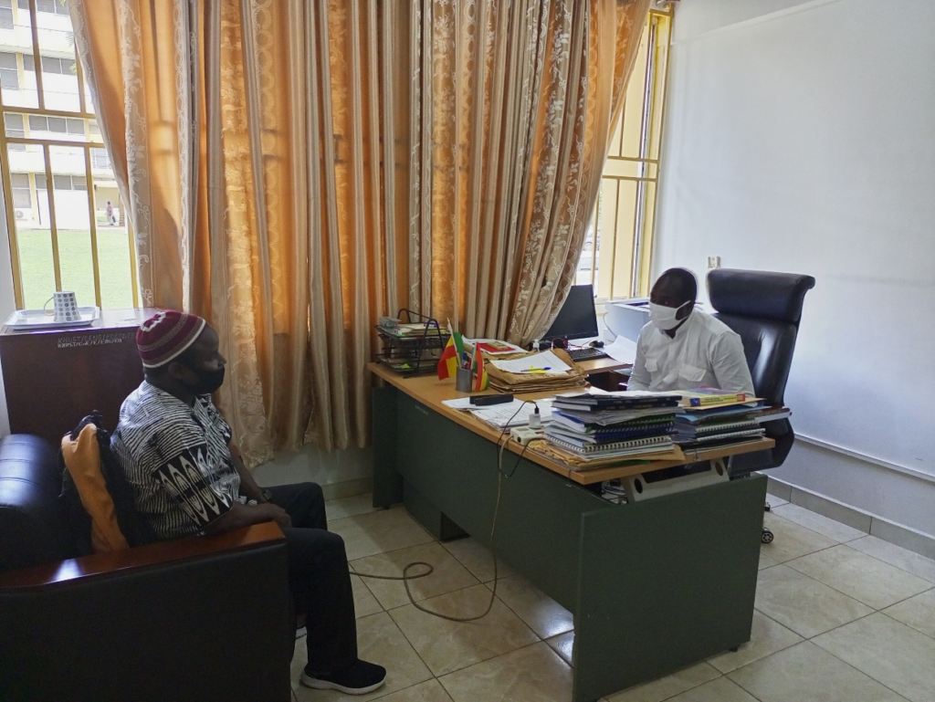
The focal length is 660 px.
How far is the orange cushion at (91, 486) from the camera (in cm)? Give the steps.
Opposite edges: (82, 426), (115, 551)
Real span ≈ 30.4 cm
Apparent span = √((115 − 82)² + (551 − 426)²) = 129 px
Distance = focal length × real span ÷ apparent span = 660 × 30.4 ÷ 129 = 155.5 cm
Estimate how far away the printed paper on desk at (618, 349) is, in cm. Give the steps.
Opposite edges: (604, 346), (634, 360)
Real span ≈ 17.0 cm
Apparent span = √((634 − 604)² + (360 − 346)²) = 33 px
Distance = focal length × real span ÷ apparent span = 660 × 17.0 ÷ 33 = 340.0 cm
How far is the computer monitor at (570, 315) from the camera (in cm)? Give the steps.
Opposite edges: (543, 335), (598, 335)
Real span ≈ 29.3 cm
Apparent span = 598 − 543 = 55 px
Distance = focal length × real span ÷ apparent span = 660 × 29.3 ÷ 55 = 351.6 cm
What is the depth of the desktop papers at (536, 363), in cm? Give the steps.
Opposite edges: (491, 362), (564, 362)
Real span ≈ 31.0 cm
Apparent span = 564 − 491 = 73 px
Distance = focal length × real span ÷ apparent span = 660 × 31.0 ÷ 73 = 280.3 cm
